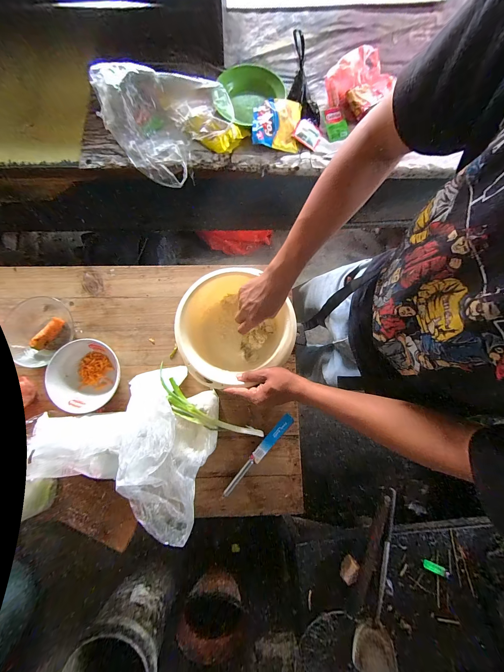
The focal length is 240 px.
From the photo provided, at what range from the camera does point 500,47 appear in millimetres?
178

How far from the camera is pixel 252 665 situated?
1018 millimetres

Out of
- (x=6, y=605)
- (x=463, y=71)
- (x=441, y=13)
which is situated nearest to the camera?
(x=463, y=71)

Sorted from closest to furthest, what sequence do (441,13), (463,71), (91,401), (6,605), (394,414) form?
(463,71)
(394,414)
(91,401)
(441,13)
(6,605)

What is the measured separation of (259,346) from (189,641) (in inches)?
52.31

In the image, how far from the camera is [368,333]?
0.48 metres

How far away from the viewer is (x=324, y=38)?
2.577 ft

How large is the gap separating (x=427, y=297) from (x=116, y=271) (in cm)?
66.9

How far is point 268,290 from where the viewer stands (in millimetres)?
443

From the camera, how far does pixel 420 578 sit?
77.6 cm

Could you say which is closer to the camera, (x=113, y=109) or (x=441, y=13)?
(x=113, y=109)

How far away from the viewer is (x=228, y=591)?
1092mm

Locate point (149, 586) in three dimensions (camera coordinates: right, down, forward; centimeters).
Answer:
(-43.6, 106.6, 102.6)

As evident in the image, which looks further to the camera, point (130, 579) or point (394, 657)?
point (130, 579)

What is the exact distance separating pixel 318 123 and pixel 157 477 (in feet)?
3.28

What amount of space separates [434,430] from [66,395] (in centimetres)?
69.0

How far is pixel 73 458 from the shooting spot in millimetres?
453

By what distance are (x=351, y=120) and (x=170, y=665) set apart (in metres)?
2.11

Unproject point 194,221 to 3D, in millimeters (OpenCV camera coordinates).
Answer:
(-272, -540, 1143)

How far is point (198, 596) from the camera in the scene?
1082 millimetres

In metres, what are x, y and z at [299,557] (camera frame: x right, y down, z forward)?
(0.200, 0.942, 1.027)

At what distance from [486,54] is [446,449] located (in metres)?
0.38

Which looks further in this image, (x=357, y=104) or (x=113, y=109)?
(x=357, y=104)
